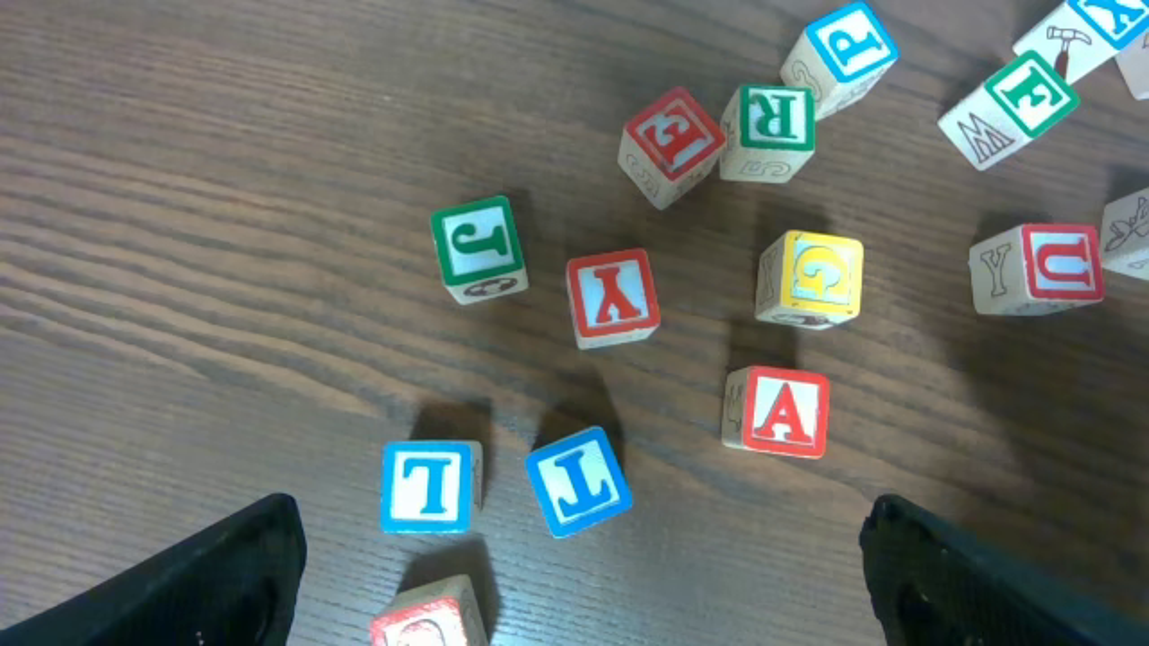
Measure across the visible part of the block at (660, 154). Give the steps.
True size ≈ 3.8 cm
Opposite edges: (633, 179), (706, 115)
Size in the image = √((706 − 633)² + (179 − 115)²) = 97 px
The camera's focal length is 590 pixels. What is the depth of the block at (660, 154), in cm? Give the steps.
Distance from the camera = focal length × true size / size in the image = 590 × 3.8 / 97 = 23.1 cm
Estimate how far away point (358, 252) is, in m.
0.24
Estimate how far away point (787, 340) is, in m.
0.24
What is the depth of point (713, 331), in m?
0.24
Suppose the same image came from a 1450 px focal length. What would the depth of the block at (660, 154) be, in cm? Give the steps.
Distance from the camera = focal length × true size / size in the image = 1450 × 3.8 / 97 = 56.8 cm
